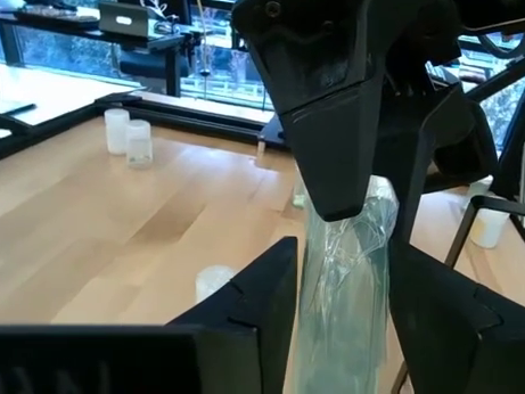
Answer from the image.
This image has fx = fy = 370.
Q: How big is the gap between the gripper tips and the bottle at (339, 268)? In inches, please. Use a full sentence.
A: The distance separating the bottle at (339, 268) from the fingertips is 0.5in.
